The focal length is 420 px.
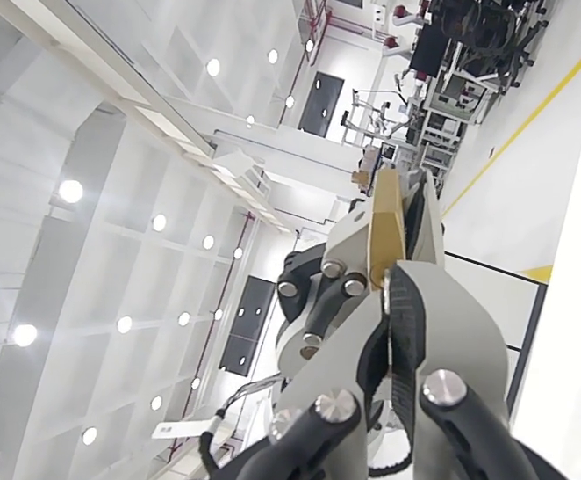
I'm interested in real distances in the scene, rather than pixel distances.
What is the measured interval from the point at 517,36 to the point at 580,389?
462.0 centimetres

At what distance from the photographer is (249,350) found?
6.670m

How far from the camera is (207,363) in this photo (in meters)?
6.703

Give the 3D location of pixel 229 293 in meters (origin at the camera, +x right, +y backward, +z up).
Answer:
(-0.884, -6.813, -0.799)

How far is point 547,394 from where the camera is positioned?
0.386 meters

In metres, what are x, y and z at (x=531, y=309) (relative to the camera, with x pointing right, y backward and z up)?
(1.256, -1.960, -0.337)

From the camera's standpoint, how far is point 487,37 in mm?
3926

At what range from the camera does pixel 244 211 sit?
23.131ft

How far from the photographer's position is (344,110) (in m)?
6.671

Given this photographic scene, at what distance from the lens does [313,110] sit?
6.821m

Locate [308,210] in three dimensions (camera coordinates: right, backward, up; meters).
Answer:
(0.358, -6.804, 0.500)

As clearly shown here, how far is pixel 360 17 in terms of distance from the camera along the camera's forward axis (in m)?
6.761

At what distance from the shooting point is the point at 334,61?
269.05 inches
